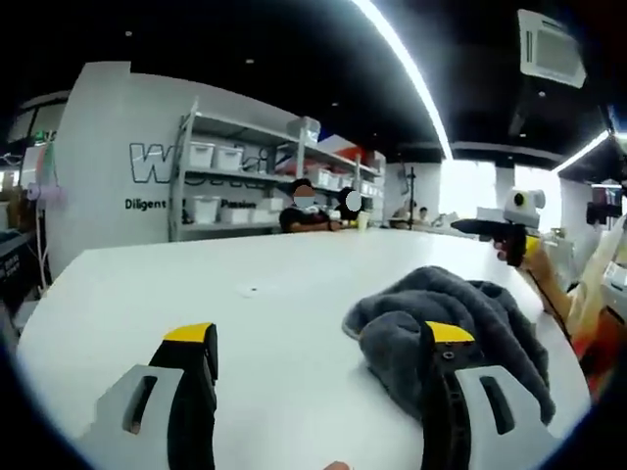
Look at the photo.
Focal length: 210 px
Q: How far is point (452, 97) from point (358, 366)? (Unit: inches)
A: Just about 152.7 in.
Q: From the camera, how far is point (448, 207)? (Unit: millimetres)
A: The depth is 4289 mm.
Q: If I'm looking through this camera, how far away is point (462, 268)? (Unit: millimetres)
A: Looks like 526 mm.
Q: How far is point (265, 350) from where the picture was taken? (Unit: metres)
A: The camera is 0.228 m from point (265, 350).
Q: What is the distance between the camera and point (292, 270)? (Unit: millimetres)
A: Somewhere near 581 mm.
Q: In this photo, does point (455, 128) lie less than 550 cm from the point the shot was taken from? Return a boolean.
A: True
